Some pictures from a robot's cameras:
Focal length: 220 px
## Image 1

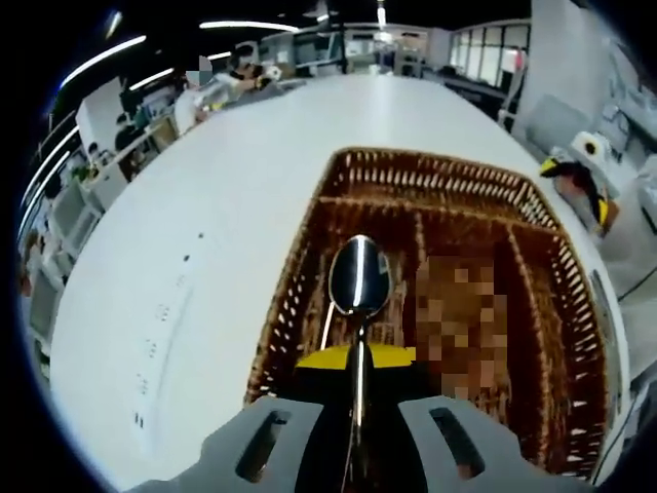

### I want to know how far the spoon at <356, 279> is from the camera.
13.1 centimeters

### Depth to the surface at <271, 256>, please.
19.4 centimeters

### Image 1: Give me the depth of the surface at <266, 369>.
9.6 centimeters

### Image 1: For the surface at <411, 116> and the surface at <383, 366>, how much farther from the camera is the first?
35.9 centimeters

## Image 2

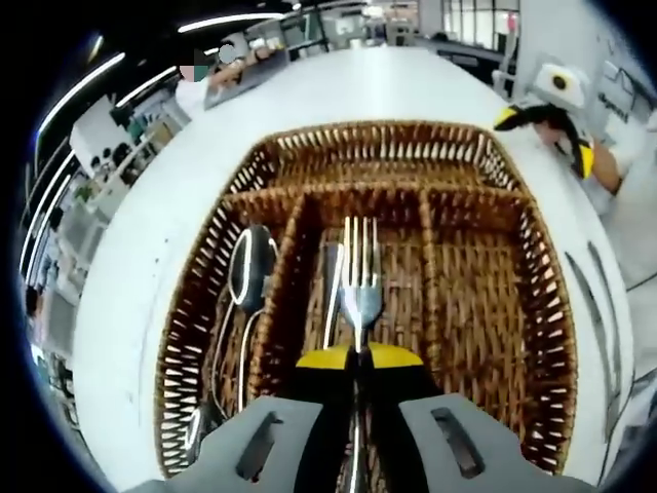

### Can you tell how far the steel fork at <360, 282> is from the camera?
14.2 centimeters

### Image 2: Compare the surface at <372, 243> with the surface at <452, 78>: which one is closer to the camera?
the surface at <372, 243>

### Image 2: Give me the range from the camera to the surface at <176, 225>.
23.8 centimeters

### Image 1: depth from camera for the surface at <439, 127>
40.0 centimeters

